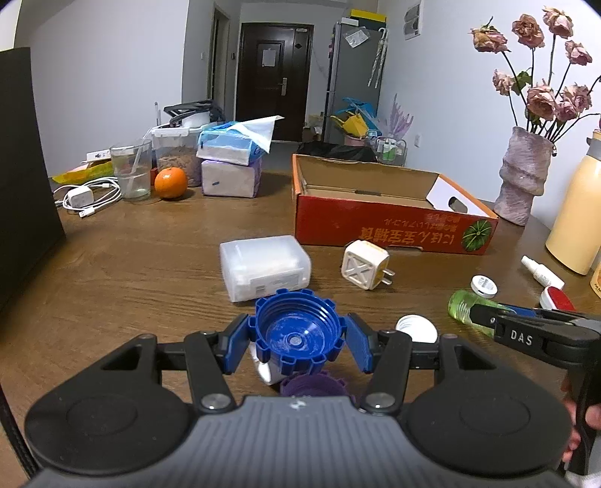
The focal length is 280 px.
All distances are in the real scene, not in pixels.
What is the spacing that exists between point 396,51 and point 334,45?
685 mm

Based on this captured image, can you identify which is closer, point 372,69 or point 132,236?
point 132,236

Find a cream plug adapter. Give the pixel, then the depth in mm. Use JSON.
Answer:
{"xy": [364, 265], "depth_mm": 296}

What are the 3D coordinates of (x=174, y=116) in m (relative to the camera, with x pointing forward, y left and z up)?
(0.500, 0.261, 0.282)

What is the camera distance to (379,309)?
283 mm

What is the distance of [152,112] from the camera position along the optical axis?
7.354 feet

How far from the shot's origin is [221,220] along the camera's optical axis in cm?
41.9

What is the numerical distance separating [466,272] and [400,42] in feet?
8.352

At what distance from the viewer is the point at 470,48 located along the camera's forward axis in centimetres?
97.8

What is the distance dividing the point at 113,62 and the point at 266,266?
311.0 centimetres

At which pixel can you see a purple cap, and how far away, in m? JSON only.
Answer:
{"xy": [314, 385], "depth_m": 0.184}

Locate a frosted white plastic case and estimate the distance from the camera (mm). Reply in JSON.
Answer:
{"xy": [265, 267], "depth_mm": 268}

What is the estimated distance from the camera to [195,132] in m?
0.466

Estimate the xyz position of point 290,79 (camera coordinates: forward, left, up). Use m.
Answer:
(3.975, 0.143, 2.779)

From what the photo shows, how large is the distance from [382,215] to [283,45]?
463.4 centimetres

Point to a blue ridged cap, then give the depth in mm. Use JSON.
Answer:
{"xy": [297, 332], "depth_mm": 153}

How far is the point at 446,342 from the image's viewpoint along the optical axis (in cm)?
8.9

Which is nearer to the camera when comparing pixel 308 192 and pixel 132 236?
pixel 132 236

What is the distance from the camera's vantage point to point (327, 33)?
11.513 ft

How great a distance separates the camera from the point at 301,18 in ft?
11.028

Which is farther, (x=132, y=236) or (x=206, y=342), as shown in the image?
(x=132, y=236)
